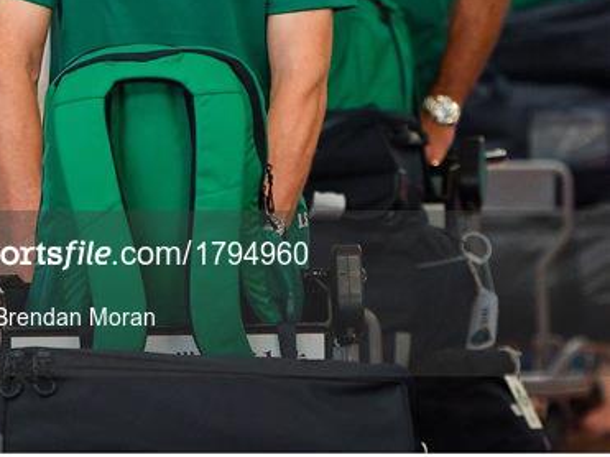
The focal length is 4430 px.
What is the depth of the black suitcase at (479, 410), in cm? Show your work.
Opposite edges: (411, 412), (536, 412)
True span ≈ 21.1 cm
Span in the image = 536 - 411 = 125 px
Depth = focal length * true span / span in the image = 4430 * 21.1 / 125 = 747.8 cm
